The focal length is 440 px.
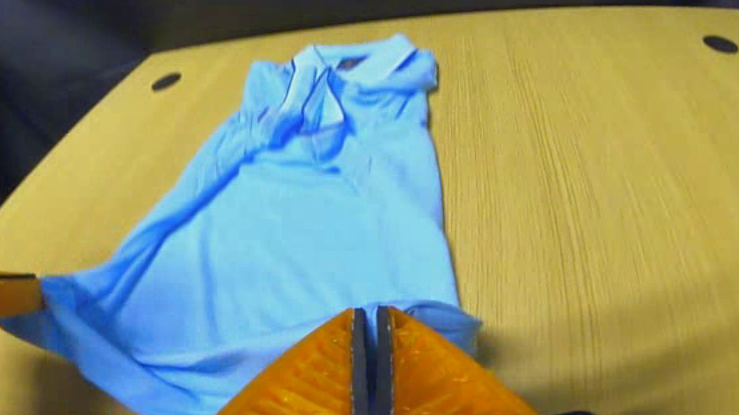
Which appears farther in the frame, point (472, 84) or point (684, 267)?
point (472, 84)

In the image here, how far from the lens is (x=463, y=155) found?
0.362m

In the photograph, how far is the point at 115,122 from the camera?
522mm

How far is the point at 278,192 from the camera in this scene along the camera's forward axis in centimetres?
36.4

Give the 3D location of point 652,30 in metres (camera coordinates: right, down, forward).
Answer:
(0.401, -0.258, 0.448)

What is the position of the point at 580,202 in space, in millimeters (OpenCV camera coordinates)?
(161, 1, 299)

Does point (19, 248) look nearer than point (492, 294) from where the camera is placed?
No

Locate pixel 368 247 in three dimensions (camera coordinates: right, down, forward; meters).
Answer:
(0.000, 0.034, 0.312)

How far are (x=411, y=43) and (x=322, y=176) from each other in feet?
0.934

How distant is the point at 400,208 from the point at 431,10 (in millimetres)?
423

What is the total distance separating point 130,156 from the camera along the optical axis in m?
0.451

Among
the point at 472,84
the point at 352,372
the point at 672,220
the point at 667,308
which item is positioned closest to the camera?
the point at 352,372

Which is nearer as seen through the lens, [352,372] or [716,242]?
[352,372]

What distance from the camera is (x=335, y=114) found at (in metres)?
0.398

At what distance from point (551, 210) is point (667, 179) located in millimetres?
110

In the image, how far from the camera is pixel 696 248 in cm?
24.1

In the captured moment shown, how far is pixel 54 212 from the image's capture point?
404 millimetres

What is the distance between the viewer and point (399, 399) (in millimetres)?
99

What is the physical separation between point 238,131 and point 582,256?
13.39 inches

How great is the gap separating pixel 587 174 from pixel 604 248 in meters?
0.082

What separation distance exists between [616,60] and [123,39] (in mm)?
813

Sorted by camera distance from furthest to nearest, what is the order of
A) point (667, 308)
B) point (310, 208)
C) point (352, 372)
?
1. point (310, 208)
2. point (667, 308)
3. point (352, 372)

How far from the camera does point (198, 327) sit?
28.2 centimetres
